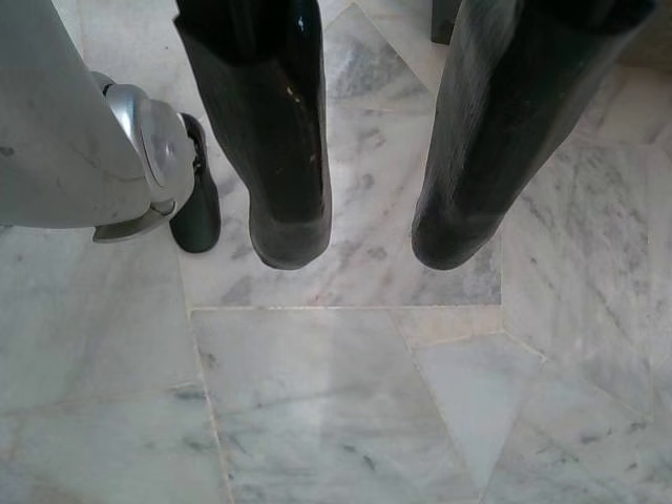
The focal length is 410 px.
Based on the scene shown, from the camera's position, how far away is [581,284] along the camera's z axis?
0.71m

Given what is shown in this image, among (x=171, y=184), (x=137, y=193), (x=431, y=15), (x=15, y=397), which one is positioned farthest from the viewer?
(x=431, y=15)

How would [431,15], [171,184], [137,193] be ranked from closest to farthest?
[137,193] → [171,184] → [431,15]

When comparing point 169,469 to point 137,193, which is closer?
point 137,193

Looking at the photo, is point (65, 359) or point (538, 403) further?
point (538, 403)

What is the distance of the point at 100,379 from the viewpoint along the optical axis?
54.9 centimetres

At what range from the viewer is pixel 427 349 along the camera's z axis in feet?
2.12

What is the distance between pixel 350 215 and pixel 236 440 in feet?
1.19

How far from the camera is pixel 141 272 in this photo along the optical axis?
56.3 cm

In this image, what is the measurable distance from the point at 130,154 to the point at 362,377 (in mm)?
477

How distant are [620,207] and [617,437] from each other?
1.343 ft

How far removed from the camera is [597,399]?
0.72 metres

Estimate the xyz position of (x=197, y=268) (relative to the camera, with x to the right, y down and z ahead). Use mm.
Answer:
(-196, 16, 578)

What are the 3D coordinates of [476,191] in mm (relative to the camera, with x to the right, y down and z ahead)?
(23, -11, 68)

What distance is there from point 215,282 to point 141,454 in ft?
0.82

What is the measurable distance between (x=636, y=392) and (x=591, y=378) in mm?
103

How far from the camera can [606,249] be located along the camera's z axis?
73.1 cm

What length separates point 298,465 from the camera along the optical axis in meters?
0.60

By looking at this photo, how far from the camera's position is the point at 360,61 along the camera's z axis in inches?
24.97

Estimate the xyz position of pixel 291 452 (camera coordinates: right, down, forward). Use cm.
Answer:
(-6.8, 28.4, 60.1)

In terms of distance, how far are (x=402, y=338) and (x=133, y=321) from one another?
38.7 cm

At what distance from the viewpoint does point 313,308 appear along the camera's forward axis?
61.1cm

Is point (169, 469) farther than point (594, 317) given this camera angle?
No
